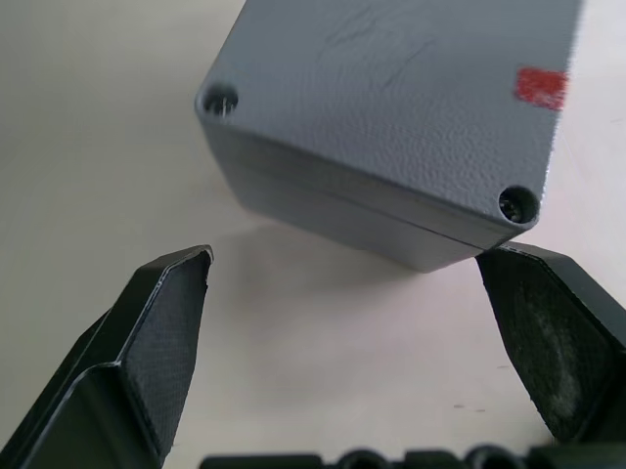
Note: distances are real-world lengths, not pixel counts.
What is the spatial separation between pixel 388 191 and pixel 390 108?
0.056 feet

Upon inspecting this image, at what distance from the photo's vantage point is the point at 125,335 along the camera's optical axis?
0.062 metres

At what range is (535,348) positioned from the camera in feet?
0.251

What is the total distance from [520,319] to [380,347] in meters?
0.043

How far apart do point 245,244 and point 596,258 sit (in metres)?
0.113

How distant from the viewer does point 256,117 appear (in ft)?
0.247

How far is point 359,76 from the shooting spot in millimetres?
79

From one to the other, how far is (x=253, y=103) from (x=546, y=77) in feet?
0.204

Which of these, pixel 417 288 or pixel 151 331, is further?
pixel 417 288

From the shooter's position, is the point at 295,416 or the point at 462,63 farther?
the point at 295,416

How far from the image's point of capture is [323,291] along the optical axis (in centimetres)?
11.9

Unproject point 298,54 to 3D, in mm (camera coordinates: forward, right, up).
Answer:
(80, -3, 37)

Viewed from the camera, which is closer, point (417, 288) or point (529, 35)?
point (529, 35)

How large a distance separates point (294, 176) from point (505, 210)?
4.4 centimetres

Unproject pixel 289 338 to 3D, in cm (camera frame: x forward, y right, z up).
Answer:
(11.3, -0.7, -3.2)

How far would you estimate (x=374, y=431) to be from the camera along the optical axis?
0.350ft

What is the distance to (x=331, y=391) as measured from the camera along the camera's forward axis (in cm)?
11.0

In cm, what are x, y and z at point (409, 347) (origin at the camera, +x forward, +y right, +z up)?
(11.3, 2.8, -3.4)

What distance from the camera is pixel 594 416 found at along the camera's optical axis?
0.062m

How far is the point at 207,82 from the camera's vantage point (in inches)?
3.04

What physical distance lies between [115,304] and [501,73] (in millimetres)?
90
